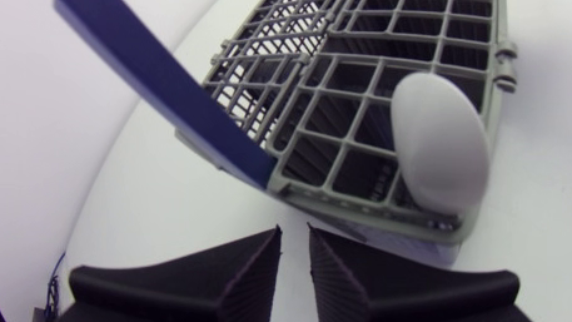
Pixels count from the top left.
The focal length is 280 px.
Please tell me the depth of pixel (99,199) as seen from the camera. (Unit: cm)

About 48.3 cm.

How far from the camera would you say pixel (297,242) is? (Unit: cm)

The depth is 21.9 cm.

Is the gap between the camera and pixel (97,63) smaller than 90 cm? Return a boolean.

True

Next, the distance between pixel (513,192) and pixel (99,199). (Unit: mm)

About 632 mm apart.

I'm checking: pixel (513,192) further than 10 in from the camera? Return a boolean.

False

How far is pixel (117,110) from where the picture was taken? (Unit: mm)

Roughly 538 mm from the viewpoint.

